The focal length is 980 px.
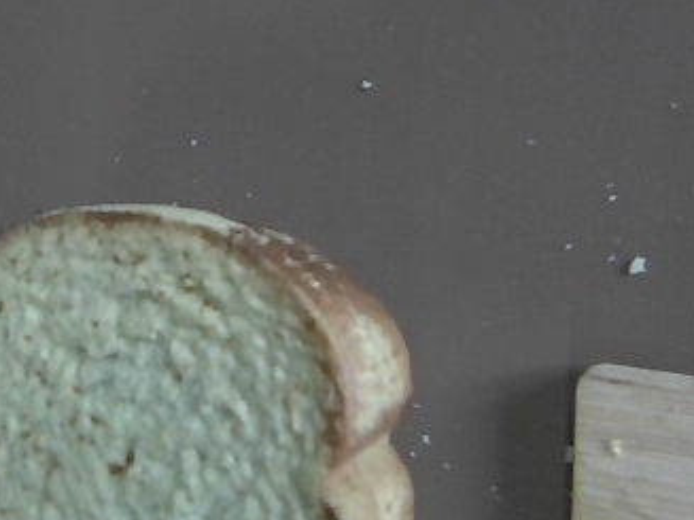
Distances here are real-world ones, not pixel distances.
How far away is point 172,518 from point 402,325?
16.6cm

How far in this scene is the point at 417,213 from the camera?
0.954 ft

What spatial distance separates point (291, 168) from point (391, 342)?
0.173 m

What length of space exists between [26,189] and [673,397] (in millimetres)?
227

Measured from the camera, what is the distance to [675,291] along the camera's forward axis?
26.4 centimetres

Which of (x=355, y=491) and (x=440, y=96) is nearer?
(x=355, y=491)

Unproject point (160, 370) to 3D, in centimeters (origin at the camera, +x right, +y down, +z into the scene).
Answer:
(-2.6, 1.6, 13.8)

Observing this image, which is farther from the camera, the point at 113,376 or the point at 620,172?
the point at 620,172

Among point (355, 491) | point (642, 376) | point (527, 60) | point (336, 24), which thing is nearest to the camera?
point (355, 491)

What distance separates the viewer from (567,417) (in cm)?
27.6

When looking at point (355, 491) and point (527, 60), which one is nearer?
point (355, 491)

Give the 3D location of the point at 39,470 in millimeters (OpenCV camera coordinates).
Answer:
(-45, 31, 144)

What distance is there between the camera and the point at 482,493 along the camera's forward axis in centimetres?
28.7

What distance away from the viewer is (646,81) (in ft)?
0.865

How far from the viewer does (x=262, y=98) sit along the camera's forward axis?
12.18 inches

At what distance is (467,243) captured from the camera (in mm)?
285

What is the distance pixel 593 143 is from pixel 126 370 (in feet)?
0.553

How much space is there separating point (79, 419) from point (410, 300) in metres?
0.161

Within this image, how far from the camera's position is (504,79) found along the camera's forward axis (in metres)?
0.278

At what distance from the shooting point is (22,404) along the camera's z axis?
14.7 cm

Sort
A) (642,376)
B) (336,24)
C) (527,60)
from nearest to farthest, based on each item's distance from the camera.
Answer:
1. (642,376)
2. (527,60)
3. (336,24)

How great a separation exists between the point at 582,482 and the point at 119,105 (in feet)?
0.620

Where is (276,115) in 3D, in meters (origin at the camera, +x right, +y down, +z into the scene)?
(-0.022, -0.046, 0.307)
